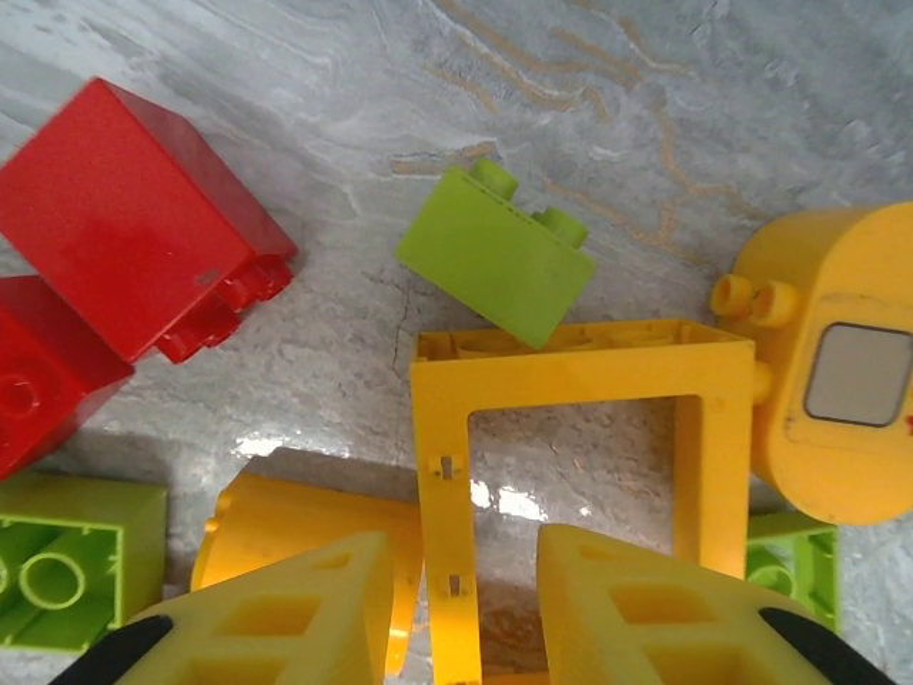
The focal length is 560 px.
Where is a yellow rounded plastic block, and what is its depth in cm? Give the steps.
Pixel: (843, 386)
Endpoints: (812, 211), (812, 515)
Span in the image = 515 − 211 = 304 px
Physical span ≈ 6.1 cm
Depth = focal length × physical span ÷ span in the image = 560 × 6.1 ÷ 304 = 11.2 cm
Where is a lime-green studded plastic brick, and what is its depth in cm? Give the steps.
Pixel: (500, 264)
Endpoints: (428, 199), (577, 298)
Span in the image = √((577 − 428)² + (298 − 199)²) = 179 px
Physical span ≈ 3.1 cm
Depth = focal length × physical span ÷ span in the image = 560 × 3.1 ÷ 179 = 9.7 cm
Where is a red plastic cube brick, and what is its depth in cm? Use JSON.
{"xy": [129, 229], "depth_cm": 9.5}
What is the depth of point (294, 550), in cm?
11.5
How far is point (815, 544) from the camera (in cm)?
13.3
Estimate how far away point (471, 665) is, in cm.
11.2
